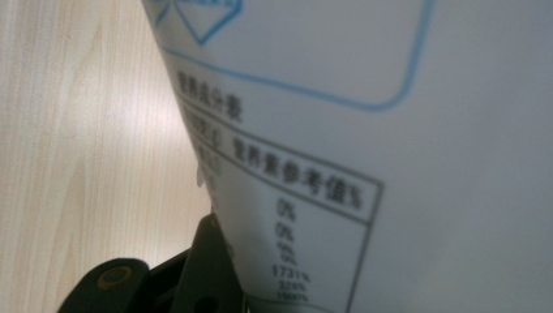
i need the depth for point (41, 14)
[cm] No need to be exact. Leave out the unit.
13

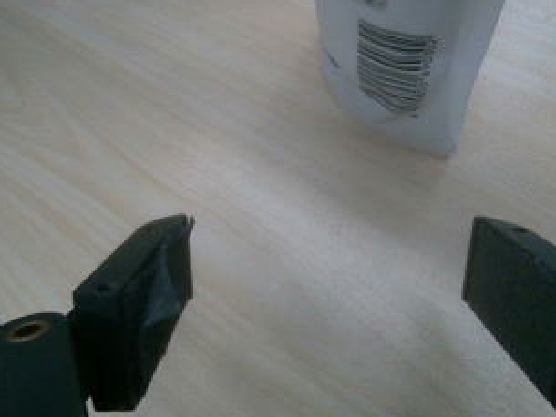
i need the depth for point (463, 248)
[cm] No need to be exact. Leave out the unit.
13

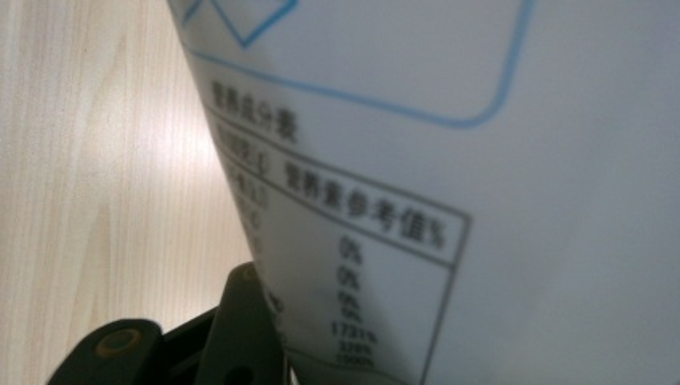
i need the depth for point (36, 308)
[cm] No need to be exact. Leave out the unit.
15

